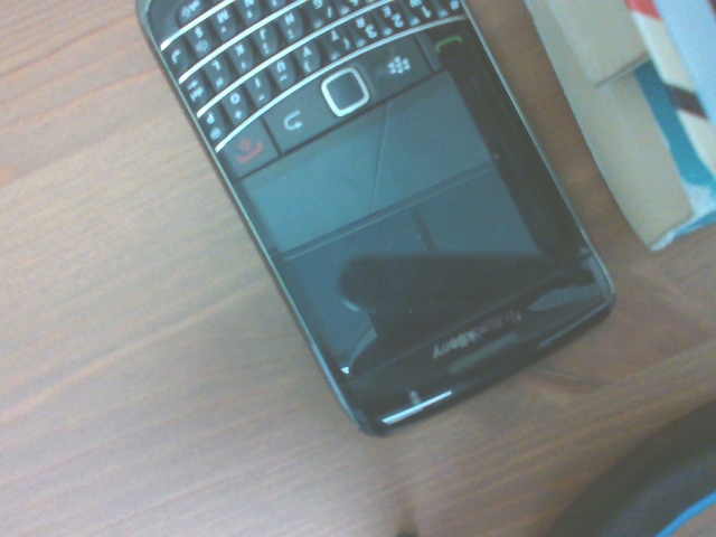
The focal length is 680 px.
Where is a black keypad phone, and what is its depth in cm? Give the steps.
Pixel: (380, 214)
Endpoints: (248, 226), (510, 91)
Span in pixels = √((510 - 248)² + (226 - 91)²) = 295 px
True span ≈ 5.8 cm
Depth = focal length · true span / span in pixels = 680 · 5.8 / 295 = 13.4 cm
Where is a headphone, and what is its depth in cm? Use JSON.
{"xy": [660, 497], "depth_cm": 12.5}
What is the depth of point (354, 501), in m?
0.145
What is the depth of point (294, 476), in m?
0.144
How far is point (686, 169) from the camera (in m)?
0.115
